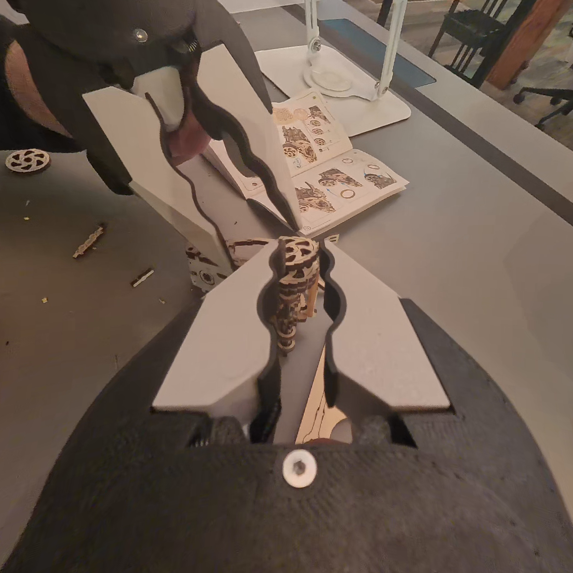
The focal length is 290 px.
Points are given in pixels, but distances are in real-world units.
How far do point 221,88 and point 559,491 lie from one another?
1.087 ft

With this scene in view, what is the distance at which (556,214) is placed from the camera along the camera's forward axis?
13.41 inches

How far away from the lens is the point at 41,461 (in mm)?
174

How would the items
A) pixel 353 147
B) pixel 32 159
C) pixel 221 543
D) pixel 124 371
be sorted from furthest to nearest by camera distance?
1. pixel 353 147
2. pixel 32 159
3. pixel 124 371
4. pixel 221 543

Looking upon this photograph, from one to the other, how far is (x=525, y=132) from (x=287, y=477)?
0.62 meters

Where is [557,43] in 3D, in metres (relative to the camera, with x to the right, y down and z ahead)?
(2.986, -2.684, 2.810)

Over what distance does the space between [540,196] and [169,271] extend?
0.46 m

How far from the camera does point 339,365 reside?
7.3cm

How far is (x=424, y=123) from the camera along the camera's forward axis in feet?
1.33

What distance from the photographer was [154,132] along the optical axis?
5.36 inches

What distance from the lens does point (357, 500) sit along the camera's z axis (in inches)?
1.86

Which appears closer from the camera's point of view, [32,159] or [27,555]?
[27,555]

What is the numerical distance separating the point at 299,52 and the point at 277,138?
16.52 inches

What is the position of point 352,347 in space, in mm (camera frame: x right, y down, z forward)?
(18, 16, 77)

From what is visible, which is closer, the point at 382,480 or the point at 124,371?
the point at 382,480

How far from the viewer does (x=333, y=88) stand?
1.292 feet

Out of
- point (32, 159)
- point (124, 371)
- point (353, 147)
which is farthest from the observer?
point (353, 147)

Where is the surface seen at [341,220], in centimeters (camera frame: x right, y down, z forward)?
(5.2, -6.3, 26.1)

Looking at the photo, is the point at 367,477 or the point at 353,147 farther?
the point at 353,147

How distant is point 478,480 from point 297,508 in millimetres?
33

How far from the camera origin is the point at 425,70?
1.622 ft

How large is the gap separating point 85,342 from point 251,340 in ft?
0.58

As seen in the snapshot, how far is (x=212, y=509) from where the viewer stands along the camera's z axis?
48mm
